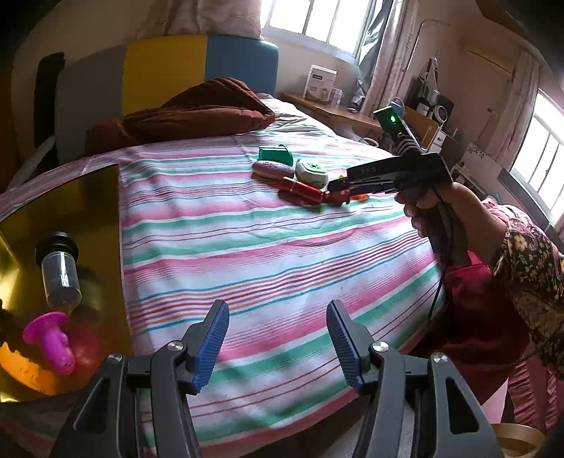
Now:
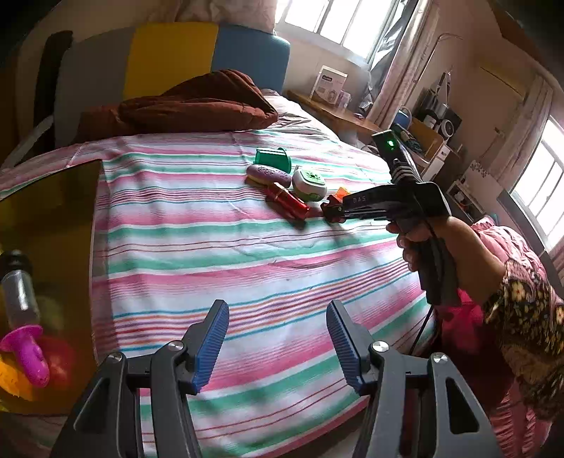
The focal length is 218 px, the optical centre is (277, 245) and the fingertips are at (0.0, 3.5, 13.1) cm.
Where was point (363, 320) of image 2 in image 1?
[373, 289]
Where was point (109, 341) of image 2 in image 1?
[138, 321]
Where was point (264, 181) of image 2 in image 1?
[269, 175]
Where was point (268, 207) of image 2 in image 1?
[275, 197]
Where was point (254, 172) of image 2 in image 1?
[259, 167]
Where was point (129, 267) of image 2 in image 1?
[153, 255]
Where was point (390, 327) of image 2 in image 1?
[401, 294]
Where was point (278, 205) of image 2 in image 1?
[285, 194]
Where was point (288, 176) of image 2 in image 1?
[291, 168]
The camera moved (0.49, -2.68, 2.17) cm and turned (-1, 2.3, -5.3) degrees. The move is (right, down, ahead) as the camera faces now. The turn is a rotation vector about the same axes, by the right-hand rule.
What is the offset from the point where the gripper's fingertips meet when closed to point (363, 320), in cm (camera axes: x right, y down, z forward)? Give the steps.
Match in image 1: (373, 289)
Lens distortion: too large to triangulate
Estimated depth ≈ 22.1 cm
Right of the camera ≈ 9.7 cm
Down from the camera ≈ 8.4 cm
Offset = (right, down, depth) − fingertips = (9.7, 8.4, 22.1) − (0.0, 3.5, 13.1) = (9.7, 4.9, 9.0) cm
Is that point where the fingertips would close? no
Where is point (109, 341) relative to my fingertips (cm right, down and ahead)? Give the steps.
Match in image 1: (138, 321)
Lens distortion: too large to triangulate
Estimated depth ≈ 12.7 cm
Right of the camera ≈ -13.9 cm
Down from the camera ≈ 7.9 cm
Offset = (right, down, depth) − fingertips = (-13.9, 7.9, 12.7) − (0.0, 3.5, 13.1) = (-13.9, 4.4, -0.4) cm
Is that point where the fingertips would close? no
